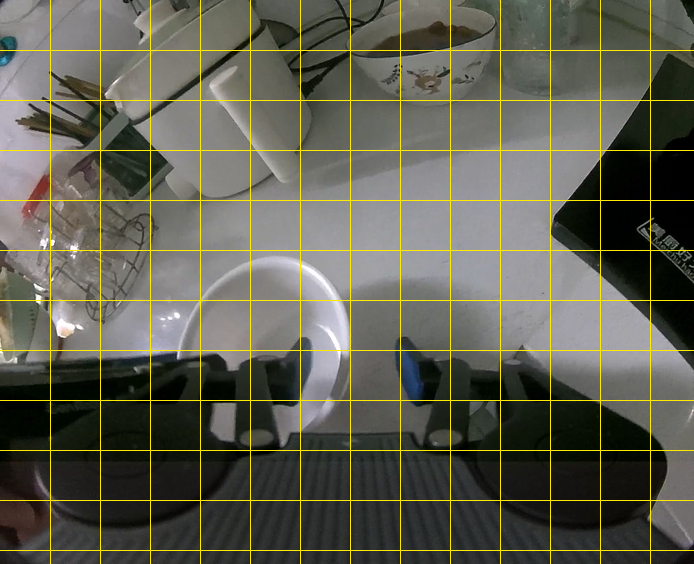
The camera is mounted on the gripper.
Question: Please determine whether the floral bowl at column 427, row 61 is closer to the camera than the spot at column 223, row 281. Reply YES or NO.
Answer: NO.

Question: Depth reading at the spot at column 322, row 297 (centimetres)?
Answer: 16.4

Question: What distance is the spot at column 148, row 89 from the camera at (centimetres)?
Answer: 19.2

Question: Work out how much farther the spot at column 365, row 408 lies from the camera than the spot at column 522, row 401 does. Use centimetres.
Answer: 10.6

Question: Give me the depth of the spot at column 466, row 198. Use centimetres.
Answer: 21.9

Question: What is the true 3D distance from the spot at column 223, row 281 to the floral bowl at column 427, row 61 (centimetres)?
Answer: 22.6

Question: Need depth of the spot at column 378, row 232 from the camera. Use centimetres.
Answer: 23.1

